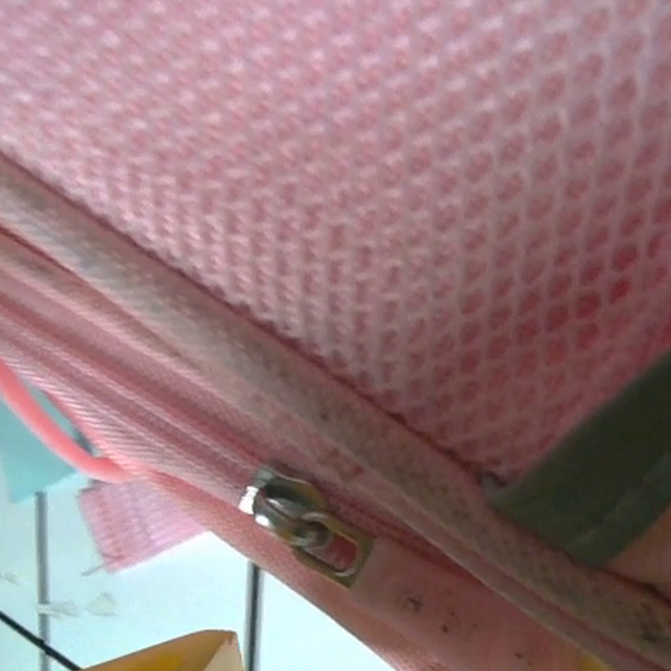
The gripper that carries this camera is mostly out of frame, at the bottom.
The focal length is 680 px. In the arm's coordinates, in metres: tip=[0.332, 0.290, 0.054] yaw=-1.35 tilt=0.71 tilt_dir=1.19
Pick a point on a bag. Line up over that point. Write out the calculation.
Bag: at (540, 292)
Spot straight below the gripper: (406, 660)
Gap right in the picture: about 0.025 m
Gap up in the picture: about 0.048 m
Picture right, in the arm's axes = (cos(yaw), sin(yaw)) = (cos(-1.35), sin(-1.35)) = (0.219, -0.976)
Picture up, in the arm's axes = (-sin(yaw), cos(yaw)) = (0.976, 0.219)
Move = gap right * picture right + gap up * picture up = 0.025 * (0.219, -0.976) + 0.048 * (0.976, 0.219) = (0.052, -0.014) m
Goal = tip + move = (0.332, 0.290) + (0.052, -0.014) = (0.384, 0.276) m
Distance to move = sqrt(0.052^2 + (-0.014)^2) = 0.054 m
Lined up before the move (within 0.02 m)? 0.054 >= 0.02, so no
